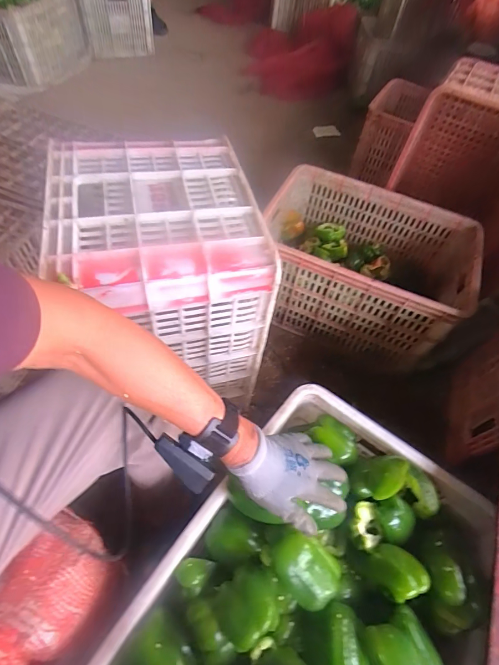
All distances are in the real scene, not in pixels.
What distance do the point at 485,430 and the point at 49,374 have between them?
78.9 centimetres

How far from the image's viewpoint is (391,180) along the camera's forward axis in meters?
1.210

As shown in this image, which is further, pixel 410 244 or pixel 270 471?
pixel 410 244

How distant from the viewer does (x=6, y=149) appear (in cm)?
117.2

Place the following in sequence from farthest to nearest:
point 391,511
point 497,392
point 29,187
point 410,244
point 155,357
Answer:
point 410,244, point 29,187, point 497,392, point 391,511, point 155,357

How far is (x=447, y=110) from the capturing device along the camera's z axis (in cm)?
132.1

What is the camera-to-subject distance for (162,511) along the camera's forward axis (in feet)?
2.157

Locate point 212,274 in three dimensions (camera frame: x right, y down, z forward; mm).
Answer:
(-46, -72, 442)

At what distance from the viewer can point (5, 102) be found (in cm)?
145.6

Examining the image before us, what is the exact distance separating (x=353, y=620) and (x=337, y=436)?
226mm

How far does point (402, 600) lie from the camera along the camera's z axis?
432 mm

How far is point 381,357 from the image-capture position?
39.68 inches

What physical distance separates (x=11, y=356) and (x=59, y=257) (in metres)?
0.263

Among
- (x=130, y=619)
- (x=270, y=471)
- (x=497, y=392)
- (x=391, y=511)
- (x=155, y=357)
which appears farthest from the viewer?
(x=497, y=392)

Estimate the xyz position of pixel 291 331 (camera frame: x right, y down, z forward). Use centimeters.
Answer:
(12.5, -0.2, 106.3)

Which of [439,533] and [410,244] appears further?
[410,244]

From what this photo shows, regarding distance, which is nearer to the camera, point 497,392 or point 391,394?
point 497,392

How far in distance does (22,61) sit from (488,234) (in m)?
1.362

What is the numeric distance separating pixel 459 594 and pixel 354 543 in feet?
0.420

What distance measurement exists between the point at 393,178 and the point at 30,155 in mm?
1201

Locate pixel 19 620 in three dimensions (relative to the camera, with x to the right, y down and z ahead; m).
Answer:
(-0.259, 0.324, 0.401)

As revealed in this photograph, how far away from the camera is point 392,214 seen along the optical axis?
112.2 cm

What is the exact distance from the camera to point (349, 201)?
118.5cm
